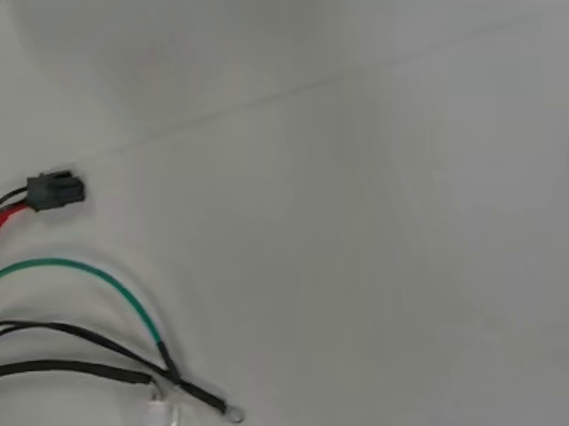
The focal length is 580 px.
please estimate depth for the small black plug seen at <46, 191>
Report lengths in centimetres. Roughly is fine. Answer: I'd say 27cm.
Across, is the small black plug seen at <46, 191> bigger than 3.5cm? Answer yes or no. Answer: No.
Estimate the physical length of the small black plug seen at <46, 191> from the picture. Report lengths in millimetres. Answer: Around 26mm long.
